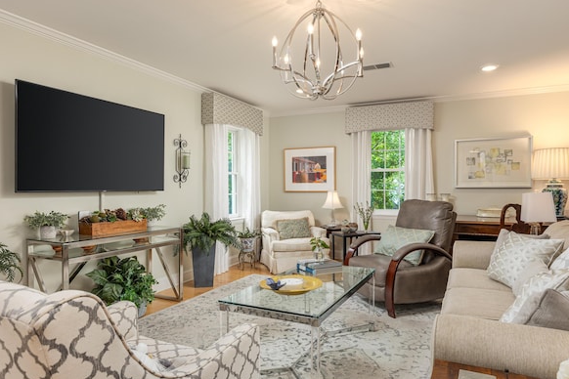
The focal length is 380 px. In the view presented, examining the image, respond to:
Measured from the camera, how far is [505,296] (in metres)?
2.33

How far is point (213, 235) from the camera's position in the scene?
4.28 meters

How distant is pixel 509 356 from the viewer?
4.00ft

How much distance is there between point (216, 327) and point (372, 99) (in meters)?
3.71

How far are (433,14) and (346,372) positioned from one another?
8.40ft

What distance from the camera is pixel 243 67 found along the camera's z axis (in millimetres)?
3962

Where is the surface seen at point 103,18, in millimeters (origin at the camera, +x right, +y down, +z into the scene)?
(-1346, -1275, 2846)

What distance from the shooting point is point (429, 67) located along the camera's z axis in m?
3.95

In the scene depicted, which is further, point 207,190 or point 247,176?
point 247,176

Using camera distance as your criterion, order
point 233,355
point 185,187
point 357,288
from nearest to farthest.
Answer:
point 233,355 → point 357,288 → point 185,187

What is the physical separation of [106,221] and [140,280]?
61 centimetres

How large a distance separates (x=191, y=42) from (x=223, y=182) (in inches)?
80.9

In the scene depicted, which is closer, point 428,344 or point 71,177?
point 428,344

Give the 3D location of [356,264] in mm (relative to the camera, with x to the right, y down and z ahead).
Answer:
(686, 713, 3561)

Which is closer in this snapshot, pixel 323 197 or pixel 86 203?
pixel 86 203

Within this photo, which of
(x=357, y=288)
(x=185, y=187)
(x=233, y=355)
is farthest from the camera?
(x=185, y=187)

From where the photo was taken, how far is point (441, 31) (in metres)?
3.05

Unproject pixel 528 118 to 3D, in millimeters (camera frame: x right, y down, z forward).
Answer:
(3119, -906, 4726)

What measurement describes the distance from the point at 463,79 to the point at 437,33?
59.5 inches

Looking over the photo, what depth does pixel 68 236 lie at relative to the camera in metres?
2.96

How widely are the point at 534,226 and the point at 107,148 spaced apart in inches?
165

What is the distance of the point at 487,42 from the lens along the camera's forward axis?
326cm

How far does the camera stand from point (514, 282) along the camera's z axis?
2.41 metres
